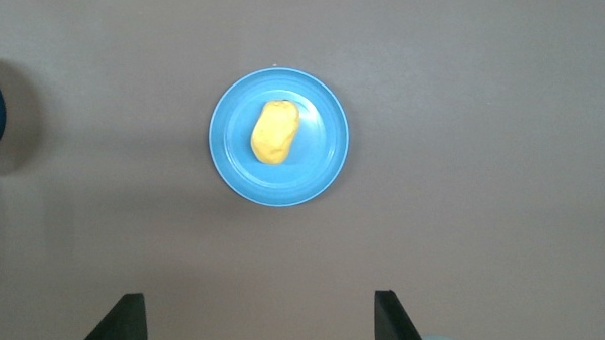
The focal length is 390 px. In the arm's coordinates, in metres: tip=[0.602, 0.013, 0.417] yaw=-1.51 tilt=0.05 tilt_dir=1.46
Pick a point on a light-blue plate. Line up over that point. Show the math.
Light-blue plate: at (314, 164)
Spot straight below the gripper: (290, 167)
Offset right in the image: about 0.034 m
Offset up in the image: about 0.003 m
Image right, in the arm's axes = (cos(yaw), sin(yaw)) = (cos(-1.51), sin(-1.51)) = (0.061, -0.998)
Image up, in the arm's axes = (-sin(yaw), cos(yaw)) = (0.998, 0.061)
Move = offset right * image right + offset up * image up = 0.034 * (0.061, -0.998) + 0.003 * (0.998, 0.061) = (0.005, -0.034) m
New position = tip + move = (0.602, 0.013) + (0.005, -0.034) = (0.607, -0.021) m
Length of the move = sqrt(0.005^2 + (-0.034)^2) = 0.034 m
Lined up to begin with (within 0.02 m)? 0.034 >= 0.02, so no
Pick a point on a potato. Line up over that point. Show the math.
Potato: at (277, 124)
Spot straight below the gripper: (290, 167)
Offset right in the image: about -0.015 m
Offset up in the image: about 0.064 m
Image right, in the arm's axes = (cos(yaw), sin(yaw)) = (cos(-1.51), sin(-1.51)) = (0.061, -0.998)
Image up, in the arm's axes = (-sin(yaw), cos(yaw)) = (0.998, 0.061)
Move = offset right * image right + offset up * image up = -0.015 * (0.061, -0.998) + 0.064 * (0.998, 0.061) = (0.063, 0.019) m
New position = tip + move = (0.602, 0.013) + (0.063, 0.019) = (0.665, 0.032) m
Length of the move = sqrt(0.063^2 + 0.019^2) = 0.066 m
Lined up to begin with (within 0.02 m)? 0.066 >= 0.02, so no
